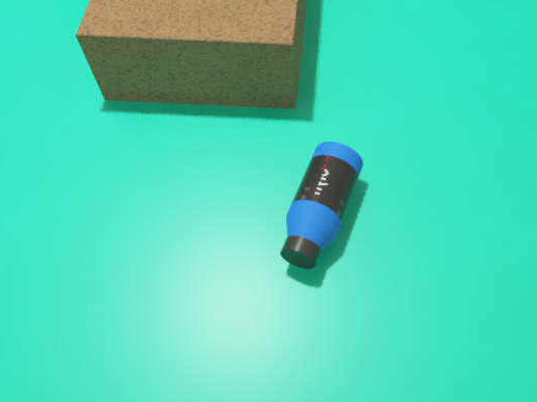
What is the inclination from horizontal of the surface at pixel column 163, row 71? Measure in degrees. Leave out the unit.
90
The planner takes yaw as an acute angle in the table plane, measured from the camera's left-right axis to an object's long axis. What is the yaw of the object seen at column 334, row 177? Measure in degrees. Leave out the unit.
68
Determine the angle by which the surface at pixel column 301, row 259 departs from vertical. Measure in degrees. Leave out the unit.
1
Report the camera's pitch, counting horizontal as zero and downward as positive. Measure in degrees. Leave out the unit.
60
